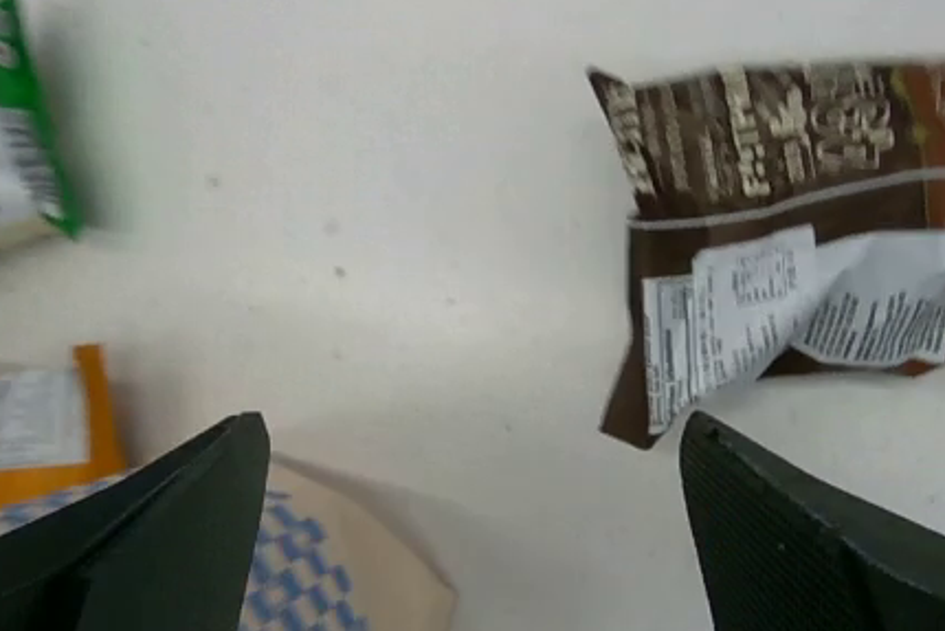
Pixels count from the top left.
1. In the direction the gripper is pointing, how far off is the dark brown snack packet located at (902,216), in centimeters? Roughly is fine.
13
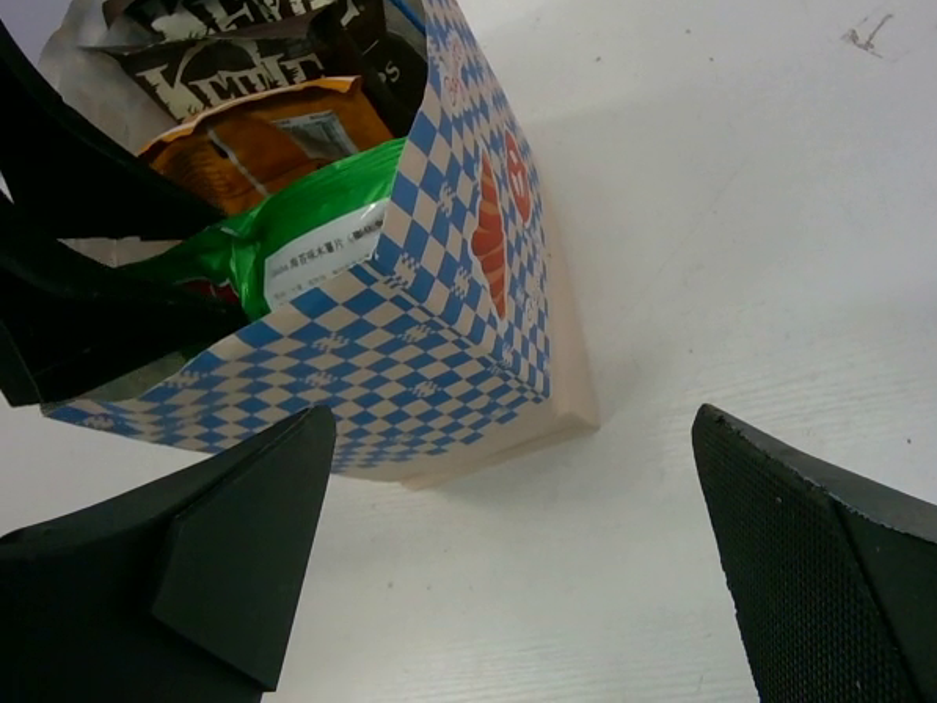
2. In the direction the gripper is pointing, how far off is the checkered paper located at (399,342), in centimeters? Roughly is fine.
7
